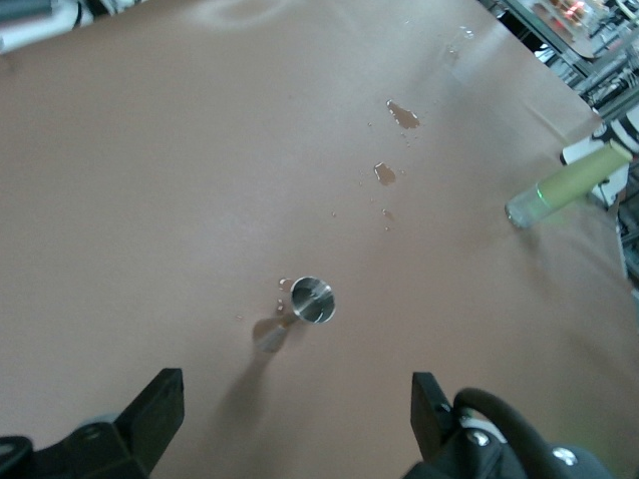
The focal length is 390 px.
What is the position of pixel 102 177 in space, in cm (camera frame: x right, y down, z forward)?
(-25.3, -7.2, 45.4)

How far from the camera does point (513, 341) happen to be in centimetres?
66.6

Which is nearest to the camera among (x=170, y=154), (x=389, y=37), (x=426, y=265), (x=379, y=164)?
(x=170, y=154)

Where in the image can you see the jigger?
(311, 300)

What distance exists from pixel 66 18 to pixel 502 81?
123.5 centimetres

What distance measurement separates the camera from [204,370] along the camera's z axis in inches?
15.94

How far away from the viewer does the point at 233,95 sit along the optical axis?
0.628 metres

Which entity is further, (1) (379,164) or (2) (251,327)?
(1) (379,164)

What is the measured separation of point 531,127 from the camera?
1209 millimetres

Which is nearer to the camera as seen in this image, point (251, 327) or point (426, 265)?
point (251, 327)

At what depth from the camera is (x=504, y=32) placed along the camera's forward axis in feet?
5.186

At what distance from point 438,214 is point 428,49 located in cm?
63.1

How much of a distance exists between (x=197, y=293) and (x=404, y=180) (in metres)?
0.459

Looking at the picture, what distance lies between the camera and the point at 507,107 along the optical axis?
1.190m

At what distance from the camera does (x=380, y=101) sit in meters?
0.845

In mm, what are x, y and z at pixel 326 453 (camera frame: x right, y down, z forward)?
(8, 236, 423)

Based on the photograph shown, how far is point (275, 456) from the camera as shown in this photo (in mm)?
397

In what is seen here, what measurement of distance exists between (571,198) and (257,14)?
0.736 meters
